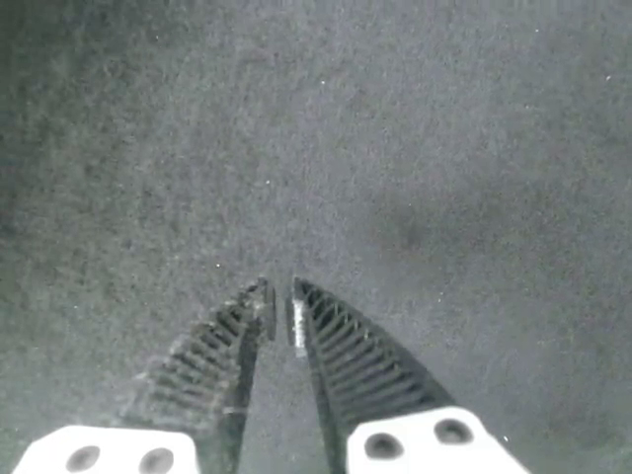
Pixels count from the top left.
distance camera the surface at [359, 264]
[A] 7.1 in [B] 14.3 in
[A]
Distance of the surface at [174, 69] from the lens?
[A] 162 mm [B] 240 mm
[A]
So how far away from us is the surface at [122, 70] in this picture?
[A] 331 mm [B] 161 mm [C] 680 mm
[B]
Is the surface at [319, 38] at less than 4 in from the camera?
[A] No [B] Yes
[A]
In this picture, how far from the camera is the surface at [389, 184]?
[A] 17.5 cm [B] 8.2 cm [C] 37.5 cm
[A]
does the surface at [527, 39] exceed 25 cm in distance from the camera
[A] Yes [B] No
[B]
